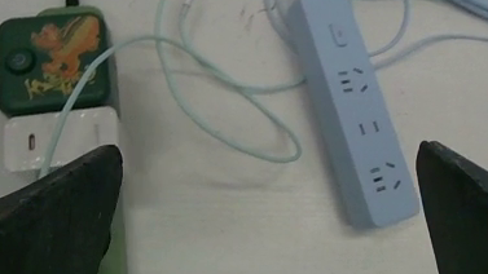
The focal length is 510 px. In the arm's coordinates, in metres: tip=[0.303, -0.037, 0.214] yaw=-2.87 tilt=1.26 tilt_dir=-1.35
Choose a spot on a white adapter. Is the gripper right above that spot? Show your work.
White adapter: pixel (65, 142)
Going straight down, the gripper lands at: (231, 226)
Gap right in the image: about -0.090 m
Gap up in the image: about 0.030 m
Image right, in the arm's axes = (cos(yaw), sin(yaw)) = (cos(-2.87), sin(-2.87)) = (-0.963, -0.268)
Image up, in the arm's axes = (-sin(yaw), cos(yaw)) = (0.268, -0.963)
Move = gap right * image right + gap up * image up = -0.090 * (-0.963, -0.268) + 0.030 * (0.268, -0.963) = (0.095, -0.005) m
Target = tip + move = (0.303, -0.037) + (0.095, -0.005) = (0.398, -0.042) m
Length of the move = sqrt(0.095^2 + (-0.005)^2) = 0.095 m
Lined up (within 0.02 m)? 0.095 >= 0.02, so no
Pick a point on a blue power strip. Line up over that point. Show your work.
Blue power strip: pixel (354, 104)
Going straight down, the gripper lands at: (231, 226)
Gap right in the image: about 0.078 m
Gap up in the image: about 0.079 m
Image right, in the arm's axes = (cos(yaw), sin(yaw)) = (cos(-2.87), sin(-2.87)) = (-0.963, -0.268)
Image up, in the arm's axes = (-sin(yaw), cos(yaw)) = (0.268, -0.963)
Move = gap right * image right + gap up * image up = 0.078 * (-0.963, -0.268) + 0.079 * (0.268, -0.963) = (-0.054, -0.097) m
Target = tip + move = (0.303, -0.037) + (-0.054, -0.097) = (0.249, -0.134) m
Length of the move = sqrt((-0.054)^2 + (-0.097)^2) = 0.111 m
Lined up before the move (within 0.02 m)? 0.111 >= 0.02, so no
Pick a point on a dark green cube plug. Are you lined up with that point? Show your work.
Dark green cube plug: pixel (51, 62)
Going straight down, the gripper lands at: (231, 226)
Gap right in the image: about -0.103 m
Gap up in the image: about 0.072 m
Image right, in the arm's axes = (cos(yaw), sin(yaw)) = (cos(-2.87), sin(-2.87)) = (-0.963, -0.268)
Image up, in the arm's axes = (-sin(yaw), cos(yaw)) = (0.268, -0.963)
Move = gap right * image right + gap up * image up = -0.103 * (-0.963, -0.268) + 0.072 * (0.268, -0.963) = (0.118, -0.042) m
Target = tip + move = (0.303, -0.037) + (0.118, -0.042) = (0.421, -0.079) m
Length of the move = sqrt(0.118^2 + (-0.042)^2) = 0.125 m
Lined up (within 0.02 m)? 0.125 >= 0.02, so no
